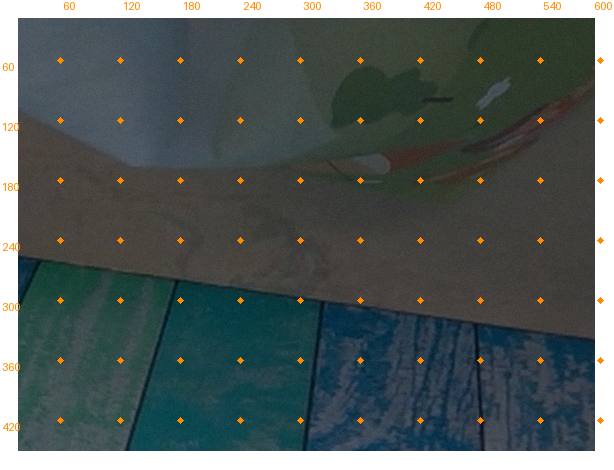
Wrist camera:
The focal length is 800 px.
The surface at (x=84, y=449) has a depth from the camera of 42.5 cm.
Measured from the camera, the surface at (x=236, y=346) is 48.6 cm away.
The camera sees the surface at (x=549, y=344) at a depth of 51.0 cm.
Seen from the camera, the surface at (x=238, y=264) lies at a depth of 48.0 cm.
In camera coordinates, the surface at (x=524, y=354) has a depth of 50.3 cm.
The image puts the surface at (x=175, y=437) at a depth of 43.7 cm.
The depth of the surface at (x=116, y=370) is 46.4 cm.
